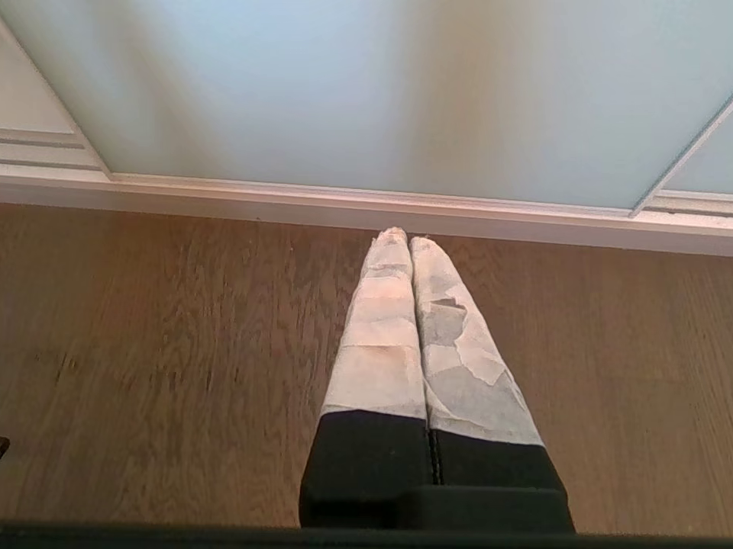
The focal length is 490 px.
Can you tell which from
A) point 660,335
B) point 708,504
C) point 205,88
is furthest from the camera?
point 660,335

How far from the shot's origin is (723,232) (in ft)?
2.511

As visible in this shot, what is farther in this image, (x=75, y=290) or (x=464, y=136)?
(x=75, y=290)

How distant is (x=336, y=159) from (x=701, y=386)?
24.75 inches

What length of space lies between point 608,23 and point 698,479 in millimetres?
598

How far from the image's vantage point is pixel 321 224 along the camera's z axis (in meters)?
0.814

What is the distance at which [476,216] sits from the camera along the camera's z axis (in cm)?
77.5

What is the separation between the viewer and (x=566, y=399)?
2.316 ft

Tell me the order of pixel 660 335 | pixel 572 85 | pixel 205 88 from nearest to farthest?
1. pixel 572 85
2. pixel 205 88
3. pixel 660 335

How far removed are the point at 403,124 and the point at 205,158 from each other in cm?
29.7

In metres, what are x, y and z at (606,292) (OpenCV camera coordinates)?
(0.381, 0.028, 0.782)

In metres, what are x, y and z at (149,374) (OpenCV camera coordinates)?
(-0.314, 0.145, 0.706)

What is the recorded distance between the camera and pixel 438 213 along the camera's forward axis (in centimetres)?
77.4

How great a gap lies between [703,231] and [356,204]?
543mm

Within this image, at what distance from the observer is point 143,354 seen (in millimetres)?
718

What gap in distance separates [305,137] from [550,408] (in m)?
0.509

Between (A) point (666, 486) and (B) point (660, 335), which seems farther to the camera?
(B) point (660, 335)

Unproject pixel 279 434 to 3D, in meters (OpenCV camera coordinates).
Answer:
(-0.121, 0.220, 0.675)

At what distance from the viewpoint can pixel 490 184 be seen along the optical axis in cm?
71.7

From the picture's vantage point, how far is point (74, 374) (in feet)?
2.301

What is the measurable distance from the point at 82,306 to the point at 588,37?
76.2 cm

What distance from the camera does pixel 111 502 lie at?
2.076 feet
